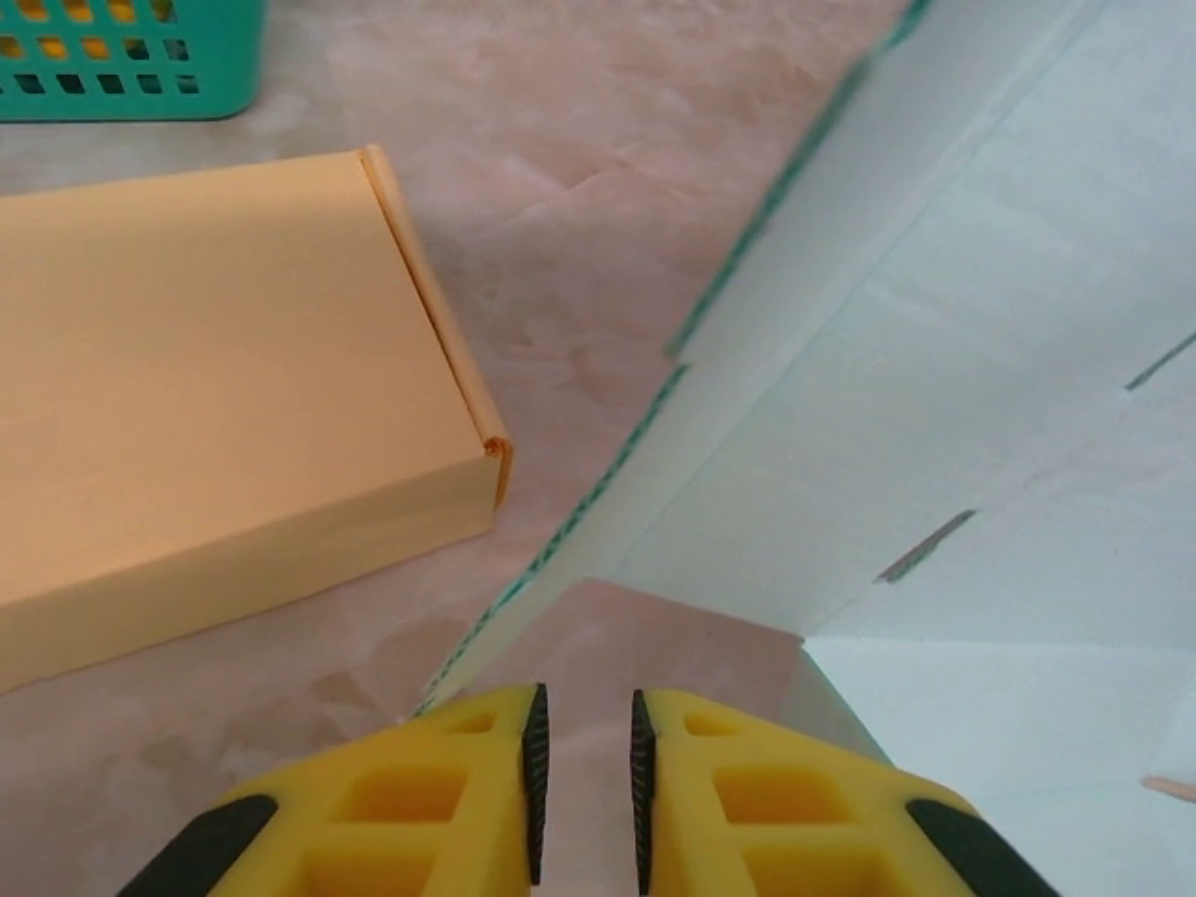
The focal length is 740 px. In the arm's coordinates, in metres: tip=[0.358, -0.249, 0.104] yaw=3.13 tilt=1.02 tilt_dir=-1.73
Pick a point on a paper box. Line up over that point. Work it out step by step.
Paper box: pixel (247, 410)
Where the gripper would land: (496, 801)
Offset right in the image ≈ -0.065 m
Offset up in the image ≈ 0.069 m
Image right, in the arm's axes = (cos(yaw), sin(yaw)) = (cos(3.13), sin(3.13)) = (-1.000, 0.012)
Image up, in the arm's axes = (-sin(yaw), cos(yaw)) = (-0.012, -1.000)
Move = offset right × image right + offset up × image up = -0.065 × (-1.000, 0.012) + 0.069 × (-0.012, -1.000) = (0.064, -0.070) m
Goal = tip + move = (0.358, -0.249) + (0.064, -0.070) = (0.422, -0.319) m
Length of the move = √(0.064² + (-0.070)²) = 0.095 m
Lined up to begin with (within 0.02 m)? 0.095 ≥ 0.02, so no
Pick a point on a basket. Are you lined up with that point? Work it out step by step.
Basket: pixel (81, 60)
Where the gripper would land: (496, 801)
Offset right in the image ≈ -0.140 m
Offset up in the image ≈ 0.187 m
Image right, in the arm's axes = (cos(yaw), sin(yaw)) = (cos(3.13), sin(3.13)) = (-1.000, 0.012)
Image up, in the arm's axes = (-sin(yaw), cos(yaw)) = (-0.012, -1.000)
Move = offset right × image right + offset up × image up = -0.140 × (-1.000, 0.012) + 0.187 × (-0.012, -1.000) = (0.138, -0.189) m
Goal = tip + move = (0.358, -0.249) + (0.138, -0.189) = (0.496, -0.438) m
Length of the move = √(0.138² + (-0.189)²) = 0.234 m
Lined up (within 0.02 m)? 0.234 ≥ 0.02, so no
